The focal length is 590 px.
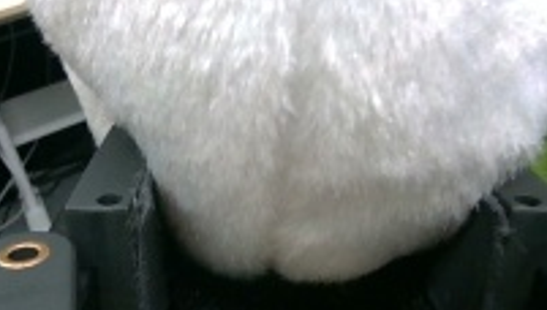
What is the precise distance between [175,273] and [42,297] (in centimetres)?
3.0

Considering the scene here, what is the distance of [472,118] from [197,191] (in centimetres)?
3.7

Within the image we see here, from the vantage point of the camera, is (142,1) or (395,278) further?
(395,278)

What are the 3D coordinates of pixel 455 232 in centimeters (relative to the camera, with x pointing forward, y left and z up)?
(8.8, -2.7, -1.1)

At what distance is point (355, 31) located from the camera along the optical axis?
0.222ft

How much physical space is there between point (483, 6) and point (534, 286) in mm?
38

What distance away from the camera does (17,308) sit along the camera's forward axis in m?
0.06

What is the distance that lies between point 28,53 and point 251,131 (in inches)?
76.26

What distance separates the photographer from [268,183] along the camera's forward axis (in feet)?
0.25

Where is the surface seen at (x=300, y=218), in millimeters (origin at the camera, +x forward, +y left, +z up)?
(80, -4, -9)

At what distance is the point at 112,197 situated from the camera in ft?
0.26

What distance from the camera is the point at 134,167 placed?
84 millimetres

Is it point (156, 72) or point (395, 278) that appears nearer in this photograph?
point (156, 72)

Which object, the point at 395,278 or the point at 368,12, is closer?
the point at 368,12

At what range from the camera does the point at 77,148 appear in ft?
7.02

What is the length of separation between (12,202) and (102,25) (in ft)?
6.89

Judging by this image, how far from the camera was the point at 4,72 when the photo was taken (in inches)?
70.69

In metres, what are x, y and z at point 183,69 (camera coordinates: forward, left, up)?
(0.072, 0.011, 0.010)

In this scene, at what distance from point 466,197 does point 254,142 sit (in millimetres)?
31

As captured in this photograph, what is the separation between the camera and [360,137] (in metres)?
0.07

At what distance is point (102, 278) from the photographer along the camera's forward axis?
0.08 metres
